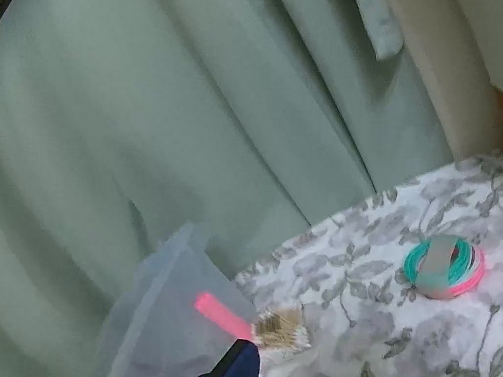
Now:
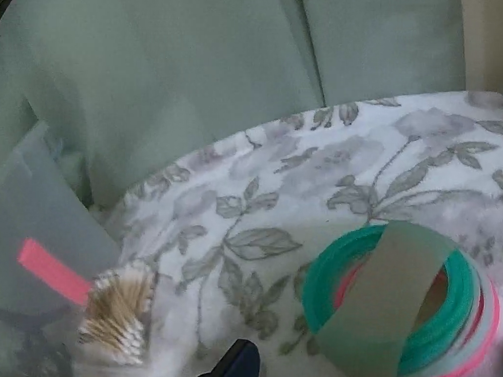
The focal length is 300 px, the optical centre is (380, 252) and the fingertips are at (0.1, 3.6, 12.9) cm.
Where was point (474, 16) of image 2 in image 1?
[445, 116]
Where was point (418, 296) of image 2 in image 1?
[448, 256]
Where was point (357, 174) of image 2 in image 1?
[409, 225]
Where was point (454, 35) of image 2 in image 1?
[437, 131]
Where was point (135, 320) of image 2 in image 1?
[300, 326]
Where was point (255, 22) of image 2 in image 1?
[328, 152]
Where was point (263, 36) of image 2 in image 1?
[334, 159]
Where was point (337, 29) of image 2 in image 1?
[374, 149]
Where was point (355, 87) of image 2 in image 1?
[391, 178]
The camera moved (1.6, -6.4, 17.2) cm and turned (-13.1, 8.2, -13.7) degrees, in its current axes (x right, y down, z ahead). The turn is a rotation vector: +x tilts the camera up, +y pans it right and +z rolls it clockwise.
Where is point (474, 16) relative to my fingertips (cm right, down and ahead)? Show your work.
Same point in image 1: (445, 116)
Lens distortion: too large to triangulate
Depth: about 18.2 cm
Right of the camera: about 7.9 cm
Down from the camera: about -19.6 cm
Offset = (right, down, depth) - fingertips = (7.9, -19.6, 18.2) - (0.1, 3.6, 12.9) = (7.8, -23.2, 5.3) cm
If I closed now, would that point be between the fingertips? no
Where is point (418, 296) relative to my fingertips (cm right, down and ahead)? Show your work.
Same point in image 1: (448, 256)
Lens distortion: small
Without the rotation = (448, 256) rotated by (13.1, -8.2, 13.7) degrees = (410, 199)
Disparity in y = 199 - 296 = -97 px
Pixels from centre = 199 - 252 = -53 px
Depth = (focal length * move down - pixels from centre * move ahead) / disparity = (300 * (-6.4) - (-53) * 17.2) / (-97) = (-1920 - (-911.6)) / (-97) = -1008.4 / (-97) = 10.4 cm
Right of the camera = (x - centre x) * depth / focal length = (418 - 380) * 10.4 / 300 = 1.3 cm
Down from the camera = (y - centre y) * depth / focal length = (296 - 252) * 10.4 / 300 = 1.5 cm
Offset = (right, down, depth) - fingertips = (1.3, 1.5, 10.4) - (0.1, 3.6, 12.9) = (1.2, -2.1, -2.5) cm
If I closed now, would that point be between the fingertips? no
